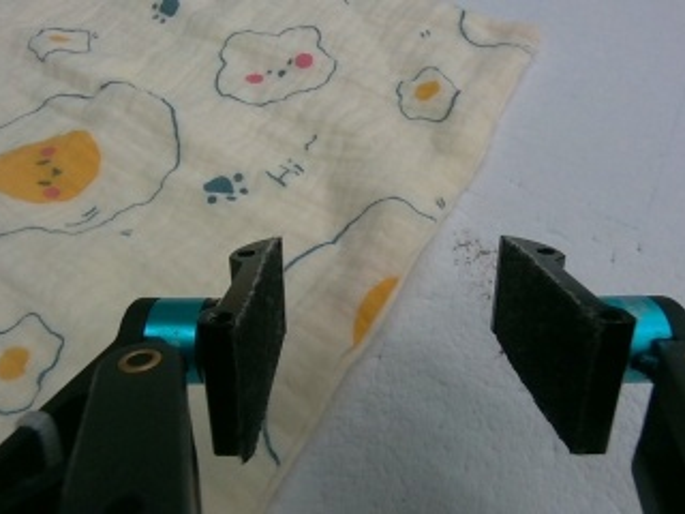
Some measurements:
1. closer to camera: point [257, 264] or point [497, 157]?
Point [257, 264].
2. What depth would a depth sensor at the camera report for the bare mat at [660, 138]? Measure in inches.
Approx. 6.8 inches.
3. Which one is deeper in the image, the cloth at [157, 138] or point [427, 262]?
The cloth at [157, 138].
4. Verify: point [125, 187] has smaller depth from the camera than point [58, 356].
No.
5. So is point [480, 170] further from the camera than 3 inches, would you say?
Yes.
